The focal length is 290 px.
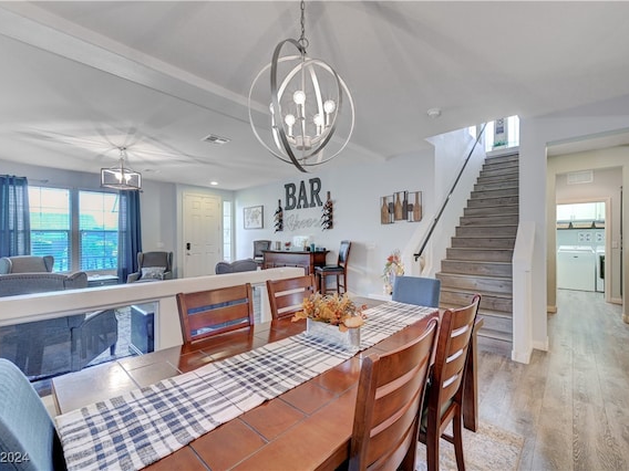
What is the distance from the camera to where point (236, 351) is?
4.46ft

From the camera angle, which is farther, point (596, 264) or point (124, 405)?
point (596, 264)

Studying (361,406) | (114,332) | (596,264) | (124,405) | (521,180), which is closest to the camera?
(361,406)

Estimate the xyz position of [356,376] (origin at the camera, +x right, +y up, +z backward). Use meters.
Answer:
(0.16, -0.53, -1.10)

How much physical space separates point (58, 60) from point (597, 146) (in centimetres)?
629

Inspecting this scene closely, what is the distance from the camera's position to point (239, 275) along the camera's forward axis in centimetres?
239

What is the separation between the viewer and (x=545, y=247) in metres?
3.11

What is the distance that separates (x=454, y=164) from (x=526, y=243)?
2.10 meters

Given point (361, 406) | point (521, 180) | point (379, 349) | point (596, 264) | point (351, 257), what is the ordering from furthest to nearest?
1. point (596, 264)
2. point (351, 257)
3. point (521, 180)
4. point (379, 349)
5. point (361, 406)

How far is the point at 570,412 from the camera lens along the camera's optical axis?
6.74 feet

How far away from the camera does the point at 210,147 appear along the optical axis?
424cm

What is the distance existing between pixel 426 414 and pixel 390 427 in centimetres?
64

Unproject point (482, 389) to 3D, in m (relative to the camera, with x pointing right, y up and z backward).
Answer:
(1.40, -1.28, -2.40)

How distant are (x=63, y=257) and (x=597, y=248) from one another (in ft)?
36.1

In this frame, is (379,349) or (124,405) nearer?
(124,405)

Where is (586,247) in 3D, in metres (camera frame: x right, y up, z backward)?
(6.22, -0.27, -6.55)

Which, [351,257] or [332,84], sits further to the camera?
[351,257]

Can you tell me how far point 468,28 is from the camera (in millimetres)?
1809

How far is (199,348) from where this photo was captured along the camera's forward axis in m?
1.38

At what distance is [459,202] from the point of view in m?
4.79

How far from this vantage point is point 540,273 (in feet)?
10.3

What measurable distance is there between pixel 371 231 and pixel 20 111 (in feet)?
15.0

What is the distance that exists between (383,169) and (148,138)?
3.46 metres
